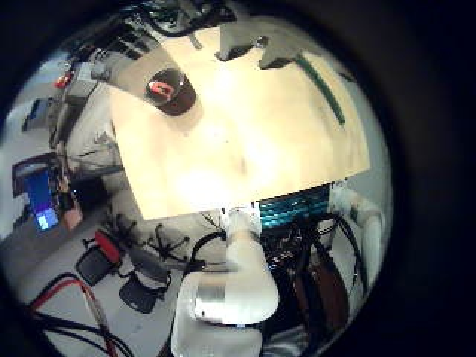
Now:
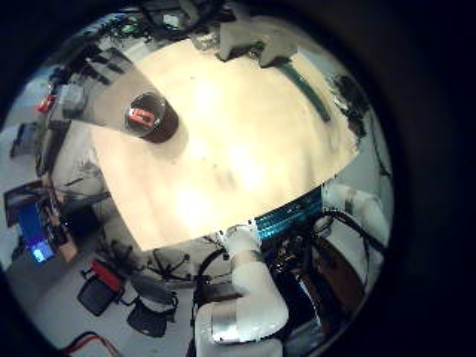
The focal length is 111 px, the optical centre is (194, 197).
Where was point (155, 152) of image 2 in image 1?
[170, 124]
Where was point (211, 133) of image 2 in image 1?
[227, 111]
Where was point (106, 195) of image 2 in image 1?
[118, 168]
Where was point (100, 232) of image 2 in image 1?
[107, 205]
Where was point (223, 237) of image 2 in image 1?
[224, 216]
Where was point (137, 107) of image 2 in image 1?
[158, 80]
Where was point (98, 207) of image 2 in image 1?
[108, 180]
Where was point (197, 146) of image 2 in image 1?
[211, 122]
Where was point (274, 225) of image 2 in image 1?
[276, 215]
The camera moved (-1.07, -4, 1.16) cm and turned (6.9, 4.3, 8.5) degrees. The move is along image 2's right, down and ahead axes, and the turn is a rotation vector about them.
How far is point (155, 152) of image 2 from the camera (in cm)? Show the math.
Same point in image 1: (170, 124)
Lens distortion: too large to triangulate
Estimated depth ≈ 30.7 cm
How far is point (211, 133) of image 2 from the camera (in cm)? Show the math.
Same point in image 1: (227, 111)
Lens distortion: too large to triangulate
Estimated depth ≈ 27.0 cm
